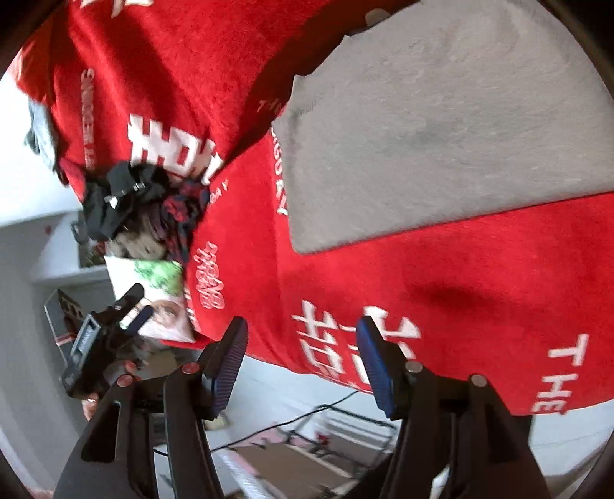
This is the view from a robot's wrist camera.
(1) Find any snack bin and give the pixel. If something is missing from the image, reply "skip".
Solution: skip
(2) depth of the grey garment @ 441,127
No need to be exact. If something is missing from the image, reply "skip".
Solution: Close to 16 cm.
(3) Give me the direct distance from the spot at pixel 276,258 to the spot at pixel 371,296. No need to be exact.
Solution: The distance is about 21 cm.
